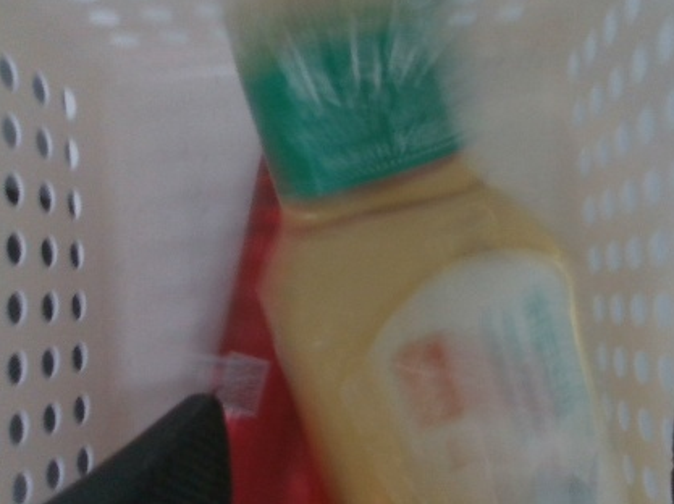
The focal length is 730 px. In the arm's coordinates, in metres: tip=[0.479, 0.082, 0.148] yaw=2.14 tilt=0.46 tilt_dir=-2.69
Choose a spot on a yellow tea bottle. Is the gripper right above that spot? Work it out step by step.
Yellow tea bottle: pixel (419, 288)
Going straight down, the gripper lands at: (429, 381)
Offset right in the image: about -0.002 m
Offset up in the image: about 0.027 m
Image right, in the arm's axes = (cos(yaw), sin(yaw)) = (cos(2.14), sin(2.14)) = (-0.539, 0.842)
Image up, in the arm's axes = (-sin(yaw), cos(yaw)) = (-0.842, -0.539)
Move = offset right * image right + offset up * image up = -0.002 * (-0.539, 0.842) + 0.027 * (-0.842, -0.539) = (-0.022, -0.016) m
Target = tip + move = (0.479, 0.082) + (-0.022, -0.016) = (0.457, 0.066) m
Length of the move = sqrt((-0.022)^2 + (-0.016)^2) = 0.027 m
Lined up (within 0.02 m)? 0.027 >= 0.02, so no
